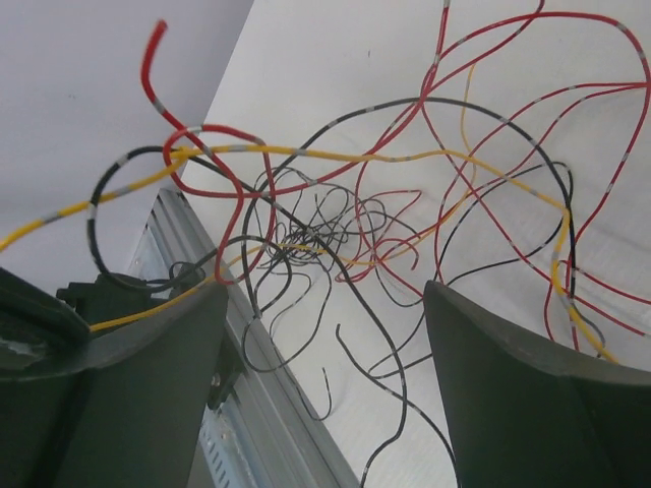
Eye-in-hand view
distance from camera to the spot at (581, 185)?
21 centimetres.
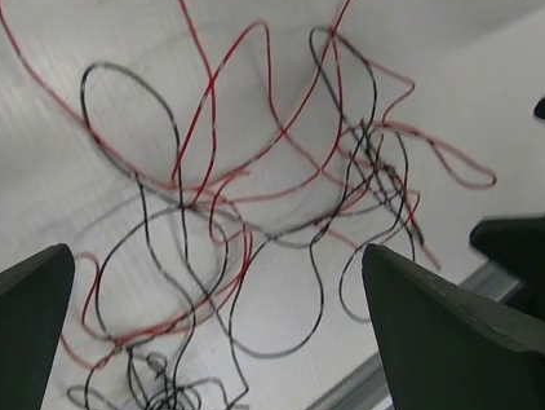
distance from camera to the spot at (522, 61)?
39 centimetres.
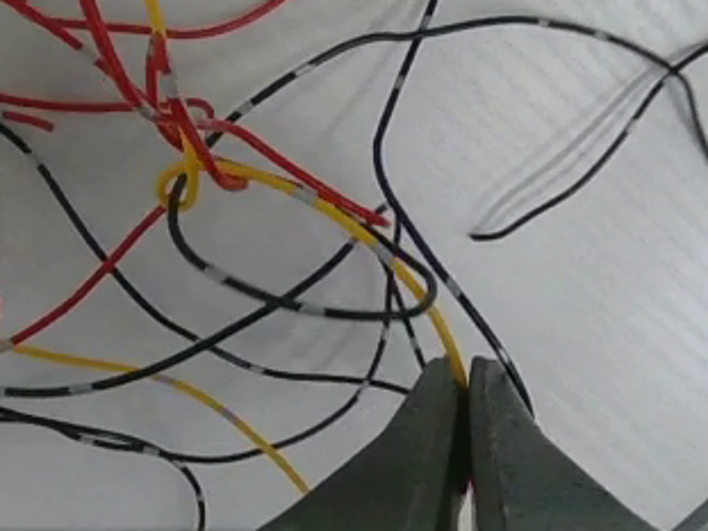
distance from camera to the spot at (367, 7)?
17 centimetres.
